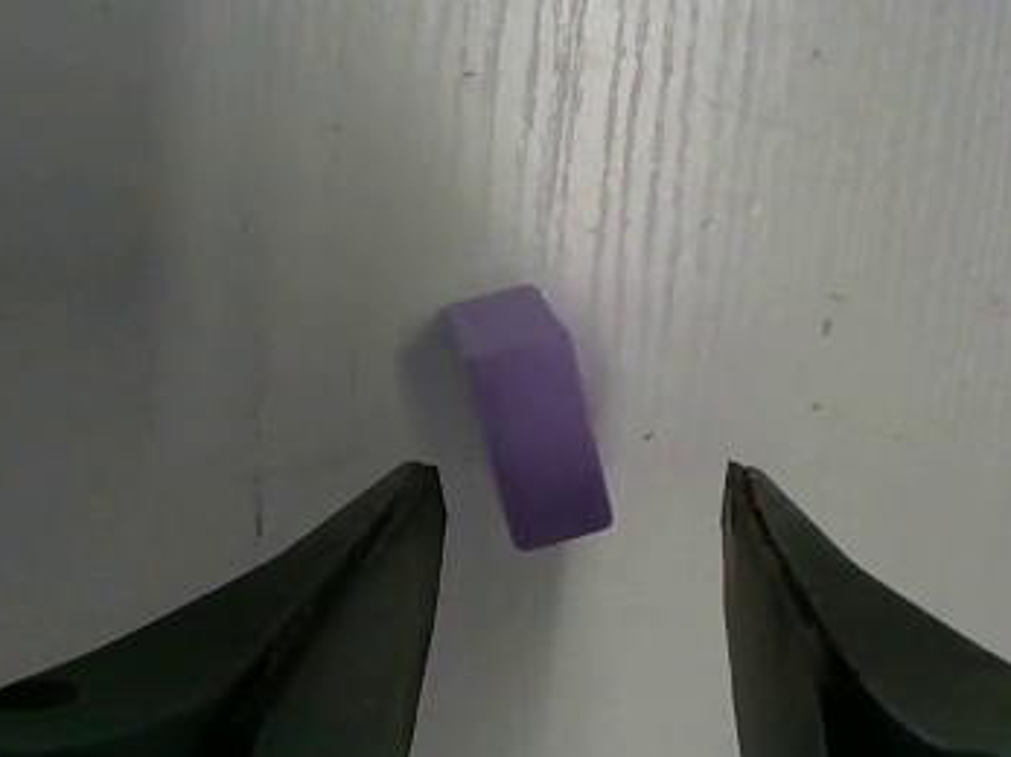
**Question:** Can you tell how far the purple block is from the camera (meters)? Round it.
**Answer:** Somewhere near 0.15 metres.

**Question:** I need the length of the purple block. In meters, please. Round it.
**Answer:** 0.04 metres, roughly.

